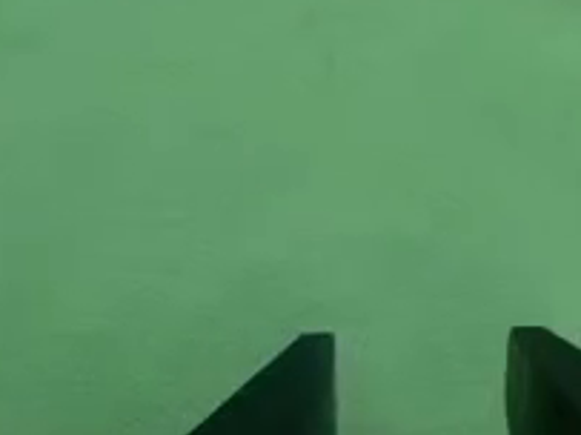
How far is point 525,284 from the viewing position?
0.144m

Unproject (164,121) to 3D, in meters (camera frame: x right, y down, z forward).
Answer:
(-0.019, -0.015, 0.143)

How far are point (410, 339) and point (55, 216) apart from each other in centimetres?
5.5

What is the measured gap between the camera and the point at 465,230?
0.146m

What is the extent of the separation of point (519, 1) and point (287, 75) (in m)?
0.045

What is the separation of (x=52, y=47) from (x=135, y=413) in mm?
57

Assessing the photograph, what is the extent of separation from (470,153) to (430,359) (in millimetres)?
35

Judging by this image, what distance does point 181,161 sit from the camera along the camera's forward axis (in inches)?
5.56

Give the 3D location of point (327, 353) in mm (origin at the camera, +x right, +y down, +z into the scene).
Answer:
(4, 14, 97)

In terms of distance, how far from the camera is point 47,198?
13.6 centimetres

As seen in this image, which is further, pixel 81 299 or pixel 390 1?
pixel 390 1

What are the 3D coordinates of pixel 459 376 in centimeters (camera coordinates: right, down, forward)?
(2.5, 2.4, 13.8)

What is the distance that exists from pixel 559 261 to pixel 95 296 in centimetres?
7.2

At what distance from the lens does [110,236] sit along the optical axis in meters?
0.135

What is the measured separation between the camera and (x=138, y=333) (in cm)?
13.2

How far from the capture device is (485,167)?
0.491 ft

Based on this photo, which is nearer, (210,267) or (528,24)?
(210,267)

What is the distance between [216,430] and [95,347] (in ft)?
0.182

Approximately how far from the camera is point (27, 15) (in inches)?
5.68

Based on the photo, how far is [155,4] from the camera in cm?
14.9
